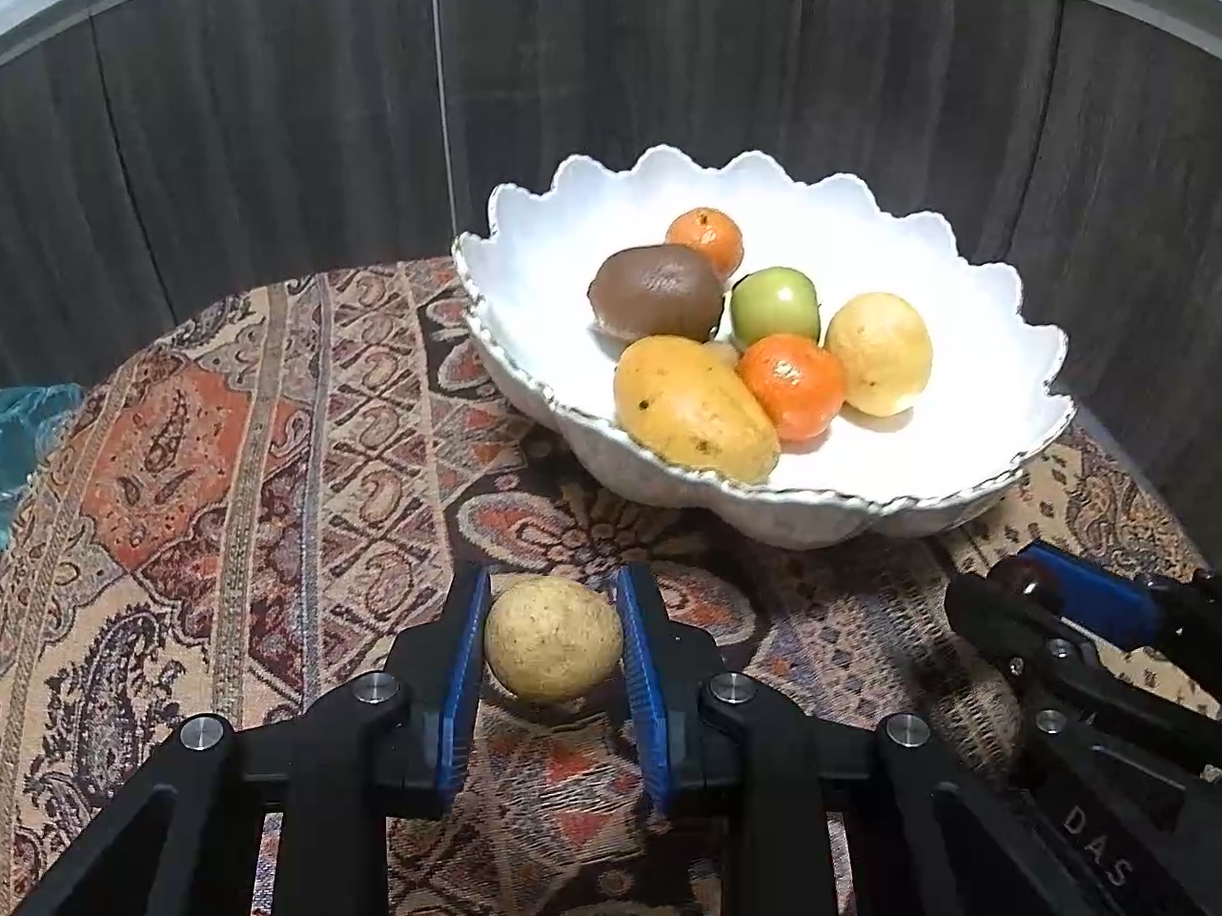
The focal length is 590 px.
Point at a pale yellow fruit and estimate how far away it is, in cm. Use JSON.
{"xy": [880, 352], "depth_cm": 21.5}
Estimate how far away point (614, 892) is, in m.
0.121
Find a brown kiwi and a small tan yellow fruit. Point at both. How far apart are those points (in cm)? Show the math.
Brown kiwi: at (658, 293), depth ≈ 24.6 cm
Small tan yellow fruit: at (553, 638), depth ≈ 9.9 cm
Difference in the image plane ≈ 10.6 cm
Depth difference = 24.6 − 9.9 = 14.7 cm
Total distance = √(difference in the image plane² + depth difference²) = √(10.6² + 14.7²) = 18.1 cm
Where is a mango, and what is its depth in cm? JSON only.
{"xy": [694, 407], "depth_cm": 20.2}
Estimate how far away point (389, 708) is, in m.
0.071
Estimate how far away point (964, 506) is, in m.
0.142
